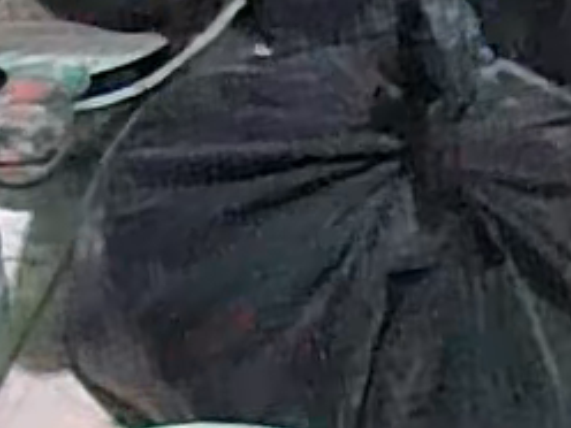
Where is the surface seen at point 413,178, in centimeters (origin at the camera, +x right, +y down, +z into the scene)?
(4.3, -1.2, 47.8)

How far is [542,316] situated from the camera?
1.642 ft

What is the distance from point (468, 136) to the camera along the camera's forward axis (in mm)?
471

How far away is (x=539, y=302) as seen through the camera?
499 mm

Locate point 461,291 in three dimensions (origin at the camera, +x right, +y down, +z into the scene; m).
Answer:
(0.062, 0.027, 0.496)

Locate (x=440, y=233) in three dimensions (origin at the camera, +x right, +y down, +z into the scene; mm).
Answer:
(53, 7, 485)

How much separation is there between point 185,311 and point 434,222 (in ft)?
0.319

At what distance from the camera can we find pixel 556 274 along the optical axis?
19.64 inches

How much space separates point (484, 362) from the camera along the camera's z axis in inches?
20.00

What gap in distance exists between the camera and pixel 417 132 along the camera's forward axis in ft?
1.553

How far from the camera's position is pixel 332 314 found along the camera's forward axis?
50.4 cm

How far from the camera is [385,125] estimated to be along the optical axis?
1.587 ft

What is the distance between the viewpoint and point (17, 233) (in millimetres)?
617

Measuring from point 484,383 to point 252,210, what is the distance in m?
0.105
